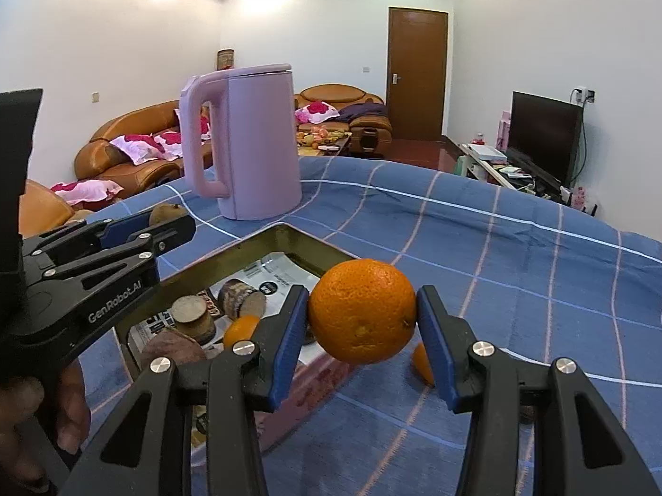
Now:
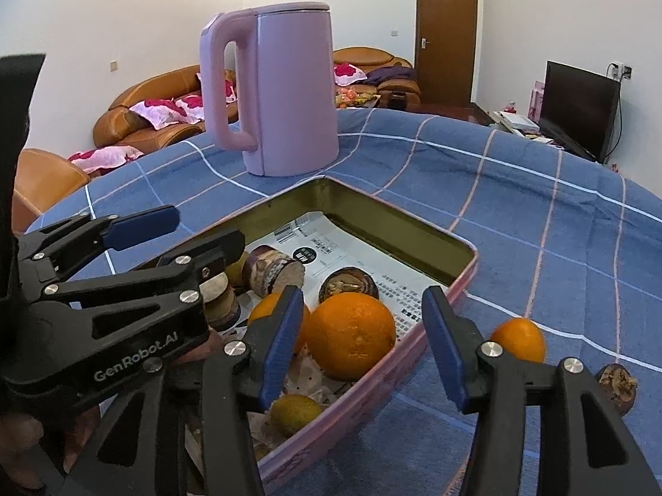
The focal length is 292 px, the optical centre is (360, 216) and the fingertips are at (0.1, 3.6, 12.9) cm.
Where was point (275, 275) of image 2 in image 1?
[242, 301]
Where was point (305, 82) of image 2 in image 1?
[271, 137]
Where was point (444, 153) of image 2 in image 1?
[392, 197]
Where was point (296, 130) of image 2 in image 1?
[262, 180]
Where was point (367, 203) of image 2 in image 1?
[318, 245]
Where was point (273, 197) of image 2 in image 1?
[242, 241]
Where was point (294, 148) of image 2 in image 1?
[262, 194]
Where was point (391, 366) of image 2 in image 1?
[322, 369]
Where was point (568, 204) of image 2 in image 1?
[503, 236]
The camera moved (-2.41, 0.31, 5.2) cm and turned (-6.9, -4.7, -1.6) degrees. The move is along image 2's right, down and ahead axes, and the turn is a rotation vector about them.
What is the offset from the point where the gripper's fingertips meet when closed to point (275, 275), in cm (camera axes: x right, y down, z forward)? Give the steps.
In image 1: (242, 301)
Lens distortion: too large to triangulate
Estimated depth ≈ 16.8 cm
Right of the camera ≈ -5.1 cm
Down from the camera ≈ 3.5 cm
From the fingertips = (right, down, depth) − fingertips = (-5.1, 3.5, 16.8) − (0.1, 3.6, 12.9) = (-5.2, -0.1, 3.9) cm
If I closed now, would that point be between the fingertips? no
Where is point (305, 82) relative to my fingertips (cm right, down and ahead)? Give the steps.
In image 1: (271, 137)
Lens distortion: too large to triangulate
Estimated depth ≈ 30.7 cm
Right of the camera ≈ -6.3 cm
Down from the camera ≈ -15.4 cm
From the fingertips = (right, down, depth) − fingertips = (-6.3, -15.4, 30.7) − (0.1, 3.6, 12.9) = (-6.4, -19.0, 17.8) cm
If I closed now, would that point be between the fingertips? no
